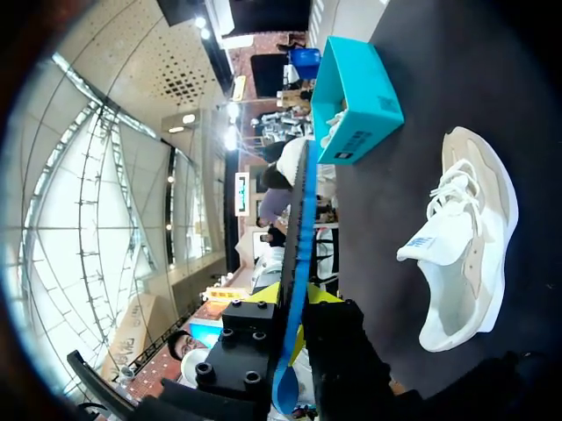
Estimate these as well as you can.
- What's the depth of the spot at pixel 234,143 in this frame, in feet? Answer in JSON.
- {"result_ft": 20.6}
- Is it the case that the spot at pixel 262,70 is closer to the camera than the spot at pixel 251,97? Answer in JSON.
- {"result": true}
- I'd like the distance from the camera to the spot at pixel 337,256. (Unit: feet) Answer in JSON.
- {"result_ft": 4.7}
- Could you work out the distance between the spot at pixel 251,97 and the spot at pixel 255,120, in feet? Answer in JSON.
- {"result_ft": 6.5}
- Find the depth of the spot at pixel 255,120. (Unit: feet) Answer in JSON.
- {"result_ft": 13.4}
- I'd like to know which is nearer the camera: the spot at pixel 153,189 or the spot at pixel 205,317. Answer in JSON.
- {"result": "spot at pixel 205,317"}
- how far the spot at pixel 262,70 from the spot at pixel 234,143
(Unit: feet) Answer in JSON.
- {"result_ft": 9.5}
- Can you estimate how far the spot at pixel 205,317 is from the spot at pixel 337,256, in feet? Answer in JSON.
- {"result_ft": 13.5}
